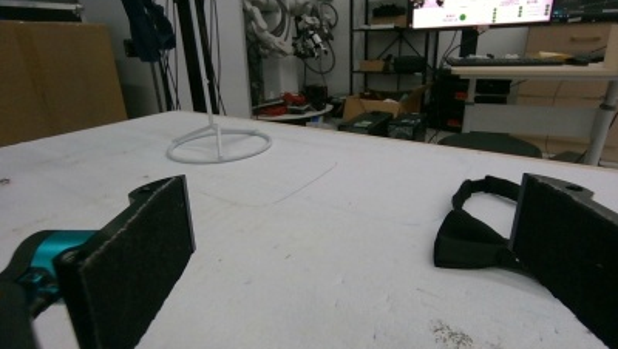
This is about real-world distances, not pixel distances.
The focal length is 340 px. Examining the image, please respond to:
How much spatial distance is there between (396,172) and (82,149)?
43.4 cm

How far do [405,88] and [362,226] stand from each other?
299.6 centimetres

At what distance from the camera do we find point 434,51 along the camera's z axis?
2.880 metres

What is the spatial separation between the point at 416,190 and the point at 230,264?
17.8 centimetres

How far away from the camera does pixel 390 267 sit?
207 mm

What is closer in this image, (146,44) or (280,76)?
(146,44)

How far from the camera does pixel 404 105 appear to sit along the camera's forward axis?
8.310 feet

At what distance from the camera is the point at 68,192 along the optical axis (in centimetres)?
33.8

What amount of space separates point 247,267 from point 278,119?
276.7cm

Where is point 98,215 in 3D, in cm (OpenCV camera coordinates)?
(-18.0, 3.5, 28.9)

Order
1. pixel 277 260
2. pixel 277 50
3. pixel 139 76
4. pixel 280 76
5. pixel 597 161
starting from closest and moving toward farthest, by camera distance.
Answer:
pixel 277 260 < pixel 597 161 < pixel 139 76 < pixel 277 50 < pixel 280 76

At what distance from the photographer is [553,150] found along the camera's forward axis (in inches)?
75.75

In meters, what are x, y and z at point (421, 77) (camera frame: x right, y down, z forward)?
(0.958, -0.826, 2.848)

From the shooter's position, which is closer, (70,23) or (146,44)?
(146,44)

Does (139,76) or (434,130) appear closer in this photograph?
(139,76)

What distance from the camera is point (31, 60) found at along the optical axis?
55.44 inches

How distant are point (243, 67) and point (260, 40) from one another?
0.340 m

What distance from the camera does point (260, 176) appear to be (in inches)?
13.93

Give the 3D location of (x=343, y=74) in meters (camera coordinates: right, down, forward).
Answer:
(0.345, -0.987, 3.318)

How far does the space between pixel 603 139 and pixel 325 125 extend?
5.967 ft

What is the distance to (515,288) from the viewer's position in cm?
18.6

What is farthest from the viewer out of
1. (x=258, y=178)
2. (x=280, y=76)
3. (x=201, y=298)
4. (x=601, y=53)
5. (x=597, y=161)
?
(x=280, y=76)

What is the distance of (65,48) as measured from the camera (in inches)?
59.25
